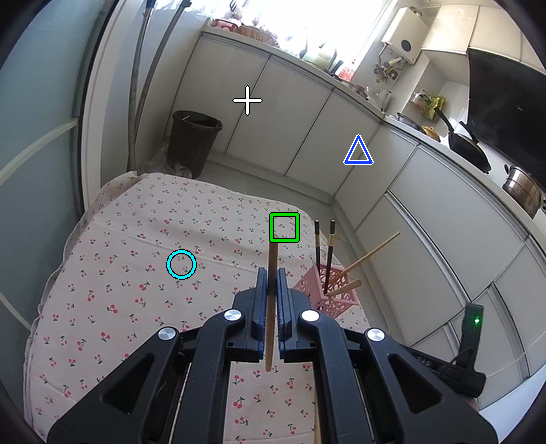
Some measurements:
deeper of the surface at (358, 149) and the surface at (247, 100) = The surface at (358, 149)
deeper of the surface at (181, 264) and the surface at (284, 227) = The surface at (284, 227)
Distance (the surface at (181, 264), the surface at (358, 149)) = 1300mm
